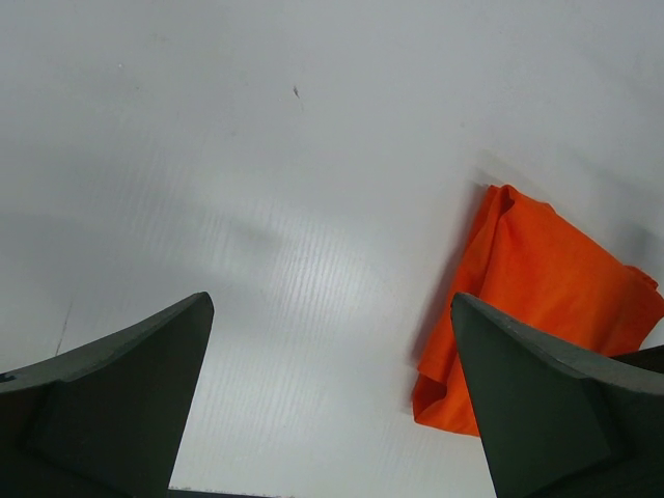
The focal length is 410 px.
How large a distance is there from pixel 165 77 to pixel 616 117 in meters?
0.39

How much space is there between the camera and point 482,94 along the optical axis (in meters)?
0.32

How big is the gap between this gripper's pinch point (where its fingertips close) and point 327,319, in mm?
142

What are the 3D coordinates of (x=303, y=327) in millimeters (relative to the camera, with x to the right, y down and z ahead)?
(-15, 46, 284)

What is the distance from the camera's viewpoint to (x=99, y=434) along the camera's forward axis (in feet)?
0.27

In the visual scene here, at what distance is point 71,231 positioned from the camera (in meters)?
0.23

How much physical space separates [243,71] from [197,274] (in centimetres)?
13.1

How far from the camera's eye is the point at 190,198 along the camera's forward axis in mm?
250

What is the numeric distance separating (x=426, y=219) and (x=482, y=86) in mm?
116

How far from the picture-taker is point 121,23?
22.9cm

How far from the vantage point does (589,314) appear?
0.34 m

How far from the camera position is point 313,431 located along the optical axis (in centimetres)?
29.5

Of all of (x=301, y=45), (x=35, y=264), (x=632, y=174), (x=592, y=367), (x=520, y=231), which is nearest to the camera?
(x=592, y=367)

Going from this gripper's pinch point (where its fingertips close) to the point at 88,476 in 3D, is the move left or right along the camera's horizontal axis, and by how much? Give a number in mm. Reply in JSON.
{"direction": "left", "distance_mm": 44}

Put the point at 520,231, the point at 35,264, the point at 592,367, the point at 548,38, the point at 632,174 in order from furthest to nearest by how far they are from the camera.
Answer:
the point at 632,174, the point at 548,38, the point at 520,231, the point at 35,264, the point at 592,367

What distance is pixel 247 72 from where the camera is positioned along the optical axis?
25.4 cm

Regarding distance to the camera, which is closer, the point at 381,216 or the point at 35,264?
the point at 35,264

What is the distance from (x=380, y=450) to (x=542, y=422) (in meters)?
0.26

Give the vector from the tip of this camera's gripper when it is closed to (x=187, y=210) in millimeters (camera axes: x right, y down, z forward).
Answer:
(-82, -48, 101)

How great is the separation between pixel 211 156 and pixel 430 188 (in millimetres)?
160

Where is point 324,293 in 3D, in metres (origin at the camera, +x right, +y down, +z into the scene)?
(0.000, 0.023, 0.286)

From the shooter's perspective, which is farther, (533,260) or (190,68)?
(533,260)

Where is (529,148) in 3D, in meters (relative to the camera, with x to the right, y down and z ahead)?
(0.173, -0.094, 0.337)

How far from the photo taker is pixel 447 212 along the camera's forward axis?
12.36 inches

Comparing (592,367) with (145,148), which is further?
(145,148)

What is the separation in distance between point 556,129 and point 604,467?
35.2 cm

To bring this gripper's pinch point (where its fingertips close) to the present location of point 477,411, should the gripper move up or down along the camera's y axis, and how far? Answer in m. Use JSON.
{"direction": "down", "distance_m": 0.030}
